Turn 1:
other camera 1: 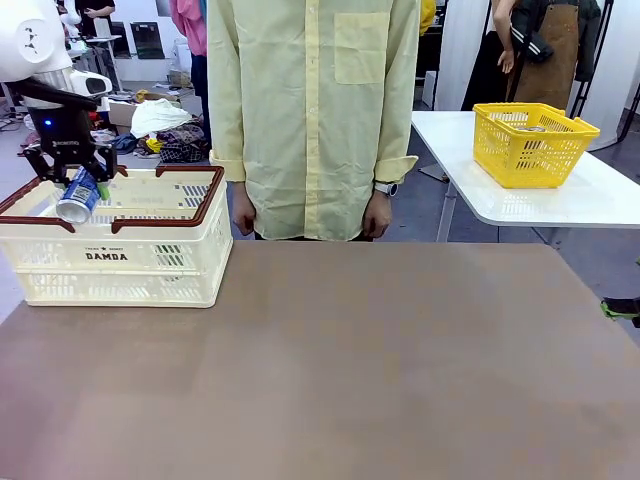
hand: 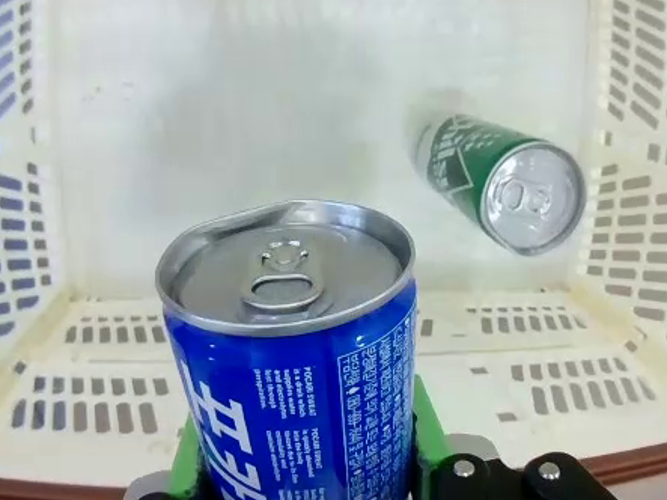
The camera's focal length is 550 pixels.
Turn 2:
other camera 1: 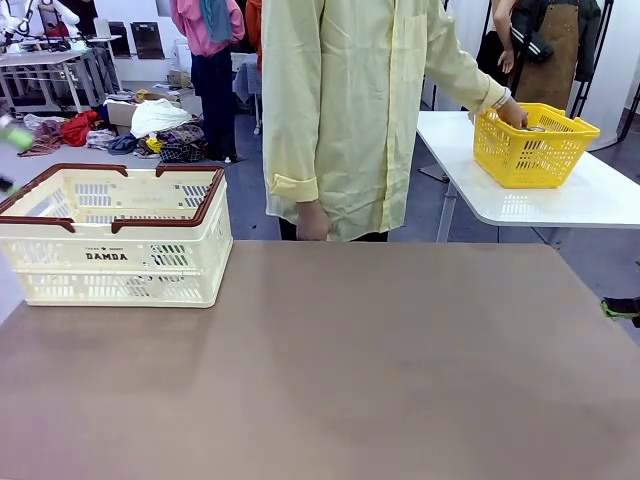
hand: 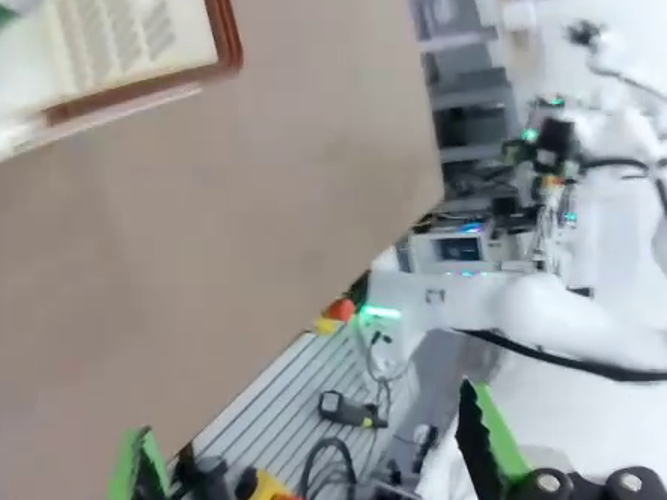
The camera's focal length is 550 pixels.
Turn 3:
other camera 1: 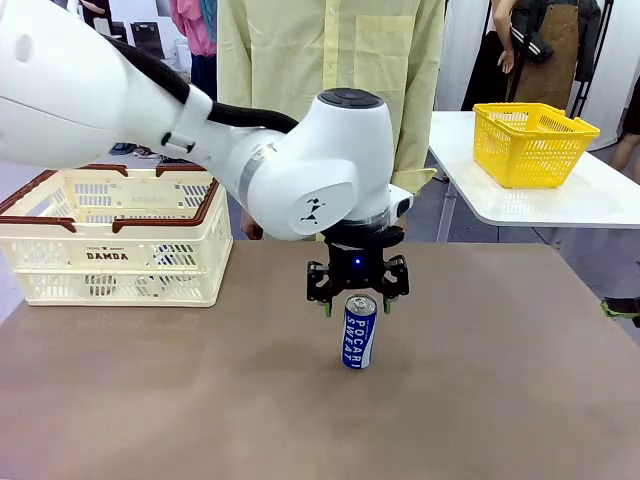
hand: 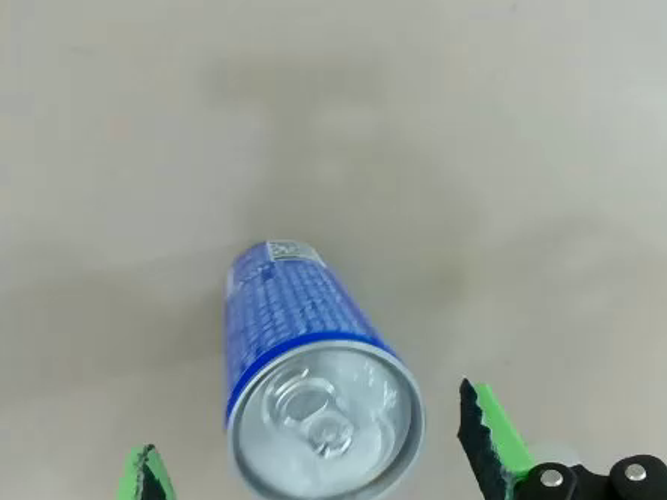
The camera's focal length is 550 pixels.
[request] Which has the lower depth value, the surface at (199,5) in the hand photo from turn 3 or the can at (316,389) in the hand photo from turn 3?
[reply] can at (316,389) in the hand photo from turn 3
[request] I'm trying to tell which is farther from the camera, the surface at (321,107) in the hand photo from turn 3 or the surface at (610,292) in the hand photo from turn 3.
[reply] surface at (610,292) in the hand photo from turn 3
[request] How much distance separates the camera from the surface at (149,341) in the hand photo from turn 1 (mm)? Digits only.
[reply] 304
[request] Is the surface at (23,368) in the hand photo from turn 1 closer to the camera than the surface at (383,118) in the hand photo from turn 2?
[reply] Yes.
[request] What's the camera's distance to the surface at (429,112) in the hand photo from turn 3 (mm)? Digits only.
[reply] 256
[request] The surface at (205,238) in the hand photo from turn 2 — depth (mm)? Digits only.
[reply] 576
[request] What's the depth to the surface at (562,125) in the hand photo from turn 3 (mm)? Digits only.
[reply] 271
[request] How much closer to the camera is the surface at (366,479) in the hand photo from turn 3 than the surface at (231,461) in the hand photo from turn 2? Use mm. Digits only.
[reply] 650
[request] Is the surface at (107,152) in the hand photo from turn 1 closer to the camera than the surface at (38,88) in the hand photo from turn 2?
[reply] Yes.
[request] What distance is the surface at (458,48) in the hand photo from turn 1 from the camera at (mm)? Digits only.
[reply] 329
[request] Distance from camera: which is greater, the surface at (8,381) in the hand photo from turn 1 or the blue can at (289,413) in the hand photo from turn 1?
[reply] surface at (8,381) in the hand photo from turn 1
